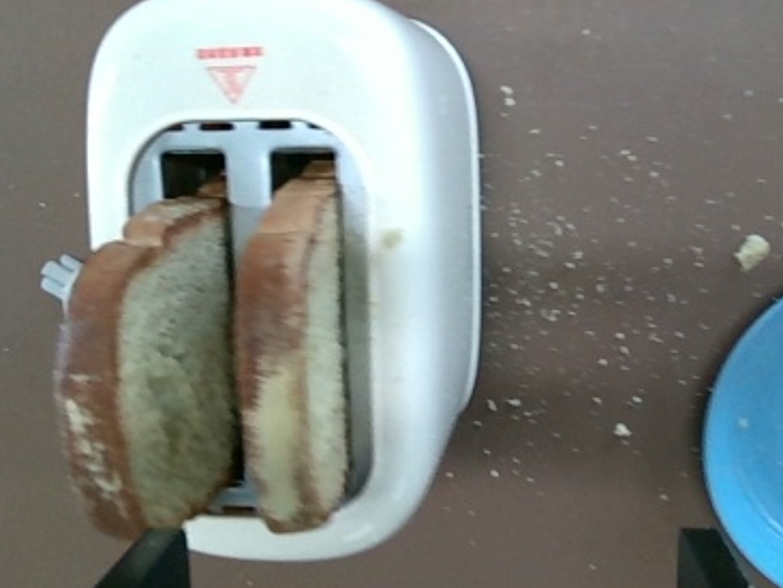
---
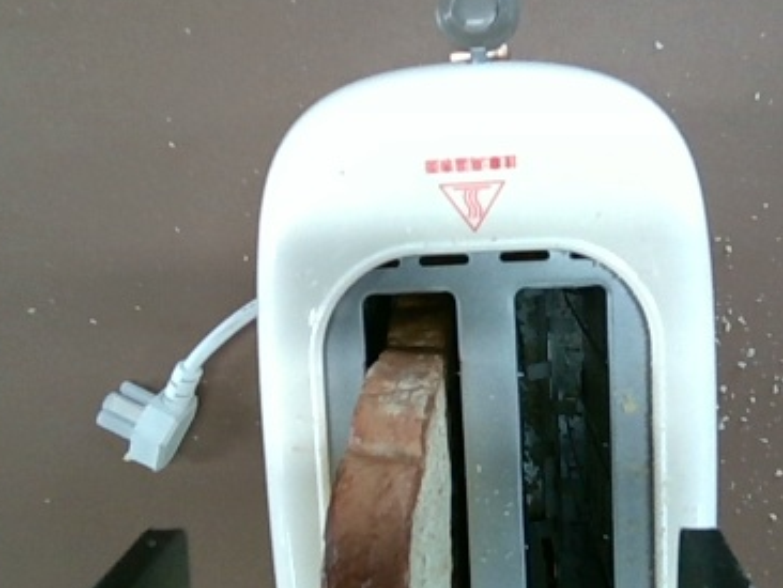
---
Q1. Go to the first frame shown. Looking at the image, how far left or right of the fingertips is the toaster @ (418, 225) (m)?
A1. left 0.015

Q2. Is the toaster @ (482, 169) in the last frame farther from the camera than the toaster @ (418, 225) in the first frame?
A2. nope

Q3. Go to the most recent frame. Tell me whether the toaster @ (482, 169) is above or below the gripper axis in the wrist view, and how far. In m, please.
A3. up 0.074

